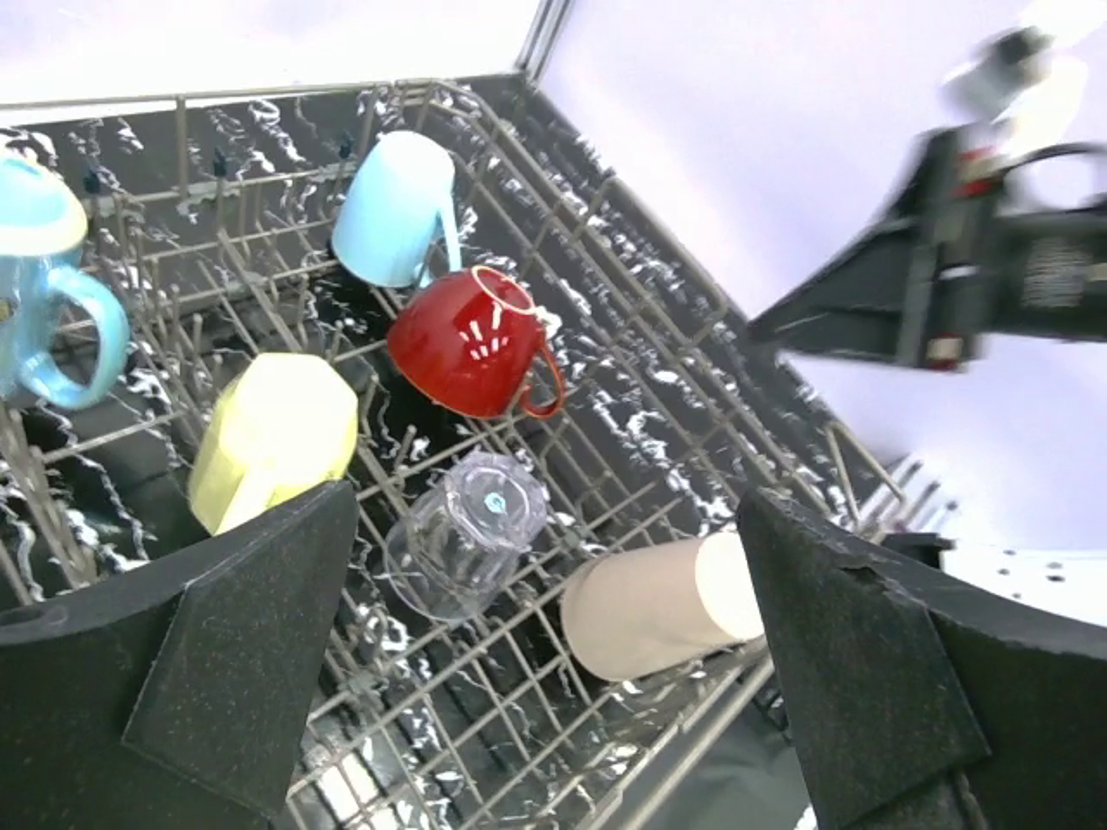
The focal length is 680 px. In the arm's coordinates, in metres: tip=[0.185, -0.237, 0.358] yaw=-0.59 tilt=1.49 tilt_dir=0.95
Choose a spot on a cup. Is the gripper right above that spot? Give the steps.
Cup: pixel (467, 338)
Where the gripper would land: (331, 752)
Error right in the image ≈ 0.030 m
Error up in the image ≈ 0.252 m
Image right, in the arm's axes = (cos(yaw), sin(yaw)) = (cos(-0.59), sin(-0.59)) = (0.831, -0.556)
Image up, in the arm's axes = (-sin(yaw), cos(yaw)) = (0.556, 0.831)
Move = error right × image right + error up × image up = 0.030 × (0.831, -0.556) + 0.252 × (0.556, 0.831) = (0.165, 0.193) m
New position = tip + move = (0.185, -0.237) + (0.165, 0.193) = (0.350, -0.044) m
Distance to move = √(0.165² + 0.193²) = 0.254 m
Lined up (within 0.02 m)? 0.254 ≥ 0.02, so no
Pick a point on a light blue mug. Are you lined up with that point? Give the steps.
Light blue mug: pixel (44, 223)
Where the gripper would land: (331, 752)
Error right in the image ≈ -0.201 m
Error up in the image ≈ 0.198 m
Image right, in the arm's axes = (cos(yaw), sin(yaw)) = (cos(-0.59), sin(-0.59)) = (0.831, -0.556)
Image up, in the arm's axes = (-sin(yaw), cos(yaw)) = (0.556, 0.831)
Move = error right × image right + error up × image up = -0.201 × (0.831, -0.556) + 0.198 × (0.556, 0.831) = (-0.057, 0.276) m
New position = tip + move = (0.185, -0.237) + (-0.057, 0.276) = (0.128, 0.039) m
Distance to move = √((-0.057)² + 0.276²) = 0.282 m
Lined up (within 0.02 m)? 0.282 ≥ 0.02, so no
